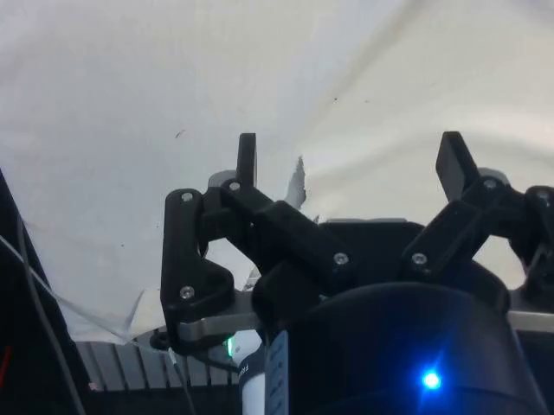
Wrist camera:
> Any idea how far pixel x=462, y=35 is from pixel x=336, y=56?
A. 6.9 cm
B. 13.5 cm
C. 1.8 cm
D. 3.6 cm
B.
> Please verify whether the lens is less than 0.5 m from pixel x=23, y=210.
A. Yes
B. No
B.
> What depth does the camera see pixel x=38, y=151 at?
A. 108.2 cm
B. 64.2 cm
B.
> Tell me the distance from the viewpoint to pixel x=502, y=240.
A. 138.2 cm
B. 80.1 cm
B.
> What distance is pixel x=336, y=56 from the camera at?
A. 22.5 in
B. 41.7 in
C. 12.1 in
A.
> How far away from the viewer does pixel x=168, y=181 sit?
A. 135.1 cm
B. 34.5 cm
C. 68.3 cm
C.
